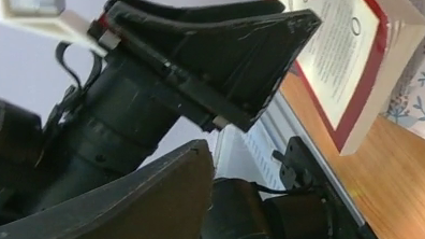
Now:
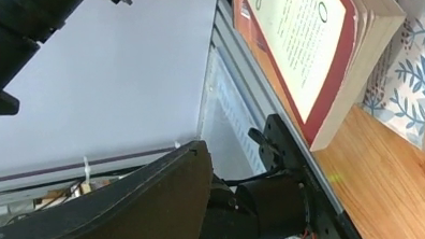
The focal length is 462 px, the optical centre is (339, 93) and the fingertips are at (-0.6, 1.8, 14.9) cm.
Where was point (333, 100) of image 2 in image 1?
[362, 108]
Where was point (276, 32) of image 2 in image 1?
[308, 51]
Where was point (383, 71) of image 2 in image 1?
[407, 82]
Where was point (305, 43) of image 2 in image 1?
[337, 57]
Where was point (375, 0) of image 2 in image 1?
[403, 12]
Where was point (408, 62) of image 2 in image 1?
out of view
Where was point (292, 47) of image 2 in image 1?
[323, 62]
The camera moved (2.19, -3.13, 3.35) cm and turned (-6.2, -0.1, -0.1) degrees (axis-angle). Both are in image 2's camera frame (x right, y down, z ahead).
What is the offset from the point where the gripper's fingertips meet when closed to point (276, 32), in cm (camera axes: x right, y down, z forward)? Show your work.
In image 1: (308, 51)
Lens distortion: small
Corrected for the turn = (308, 51) rotated by (6.2, 0.1, 0.1) degrees = (308, 0)
Disparity in x = 308 - 276 = 32 px
Pixels from centre = 308 - 339 = -31 px
Depth = (focal length * move right - pixels from centre * move ahead) / disparity = (462 * 2.19 - (-31) * 3.35) / 32 = (1011.78 - (-103.85)) / 32 = 1115.63 / 32 = 34.9 cm
Right of the camera = (x - centre x) * depth / focal length = (276 - 339) * 34.9 / 462 = -4.8 cm
Down from the camera = (y - centre y) * depth / focal length = (32 - 93) * 34.9 / 462 = -4.6 cm
From the fingertips = (right, down, depth) - fingertips = (-4.8, -4.6, 34.9) - (-0.6, 1.8, 14.9) = (-4.2, -6.4, 20.0) cm
Between the fingers? no
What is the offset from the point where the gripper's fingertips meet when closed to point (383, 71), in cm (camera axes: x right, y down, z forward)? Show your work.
In image 1: (407, 82)
Lens distortion: small
Corrected for the turn = (407, 82) rotated by (6.2, 0.1, 0.1) degrees = (408, 32)
Disparity in y = 32 - 71 = -39 px
Pixels from centre = 32 - 93 = -61 px
Depth = (focal length * move down - pixels from centre * move ahead) / disparity = (462 * (-3.13) - (-61) * 3.35) / (-39) = (-1446.06 - (-204.35)) / (-39) = -1241.71 / (-39) = 31.8 cm
Right of the camera = (x - centre x) * depth / focal length = (383 - 339) * 31.8 / 462 = 3.0 cm
Down from the camera = (y - centre y) * depth / focal length = (71 - 93) * 31.8 / 462 = -1.5 cm
From the fingertips = (right, down, depth) - fingertips = (3.0, -1.5, 31.8) - (-0.6, 1.8, 14.9) = (3.6, -3.3, 16.9) cm
Between the fingers? no
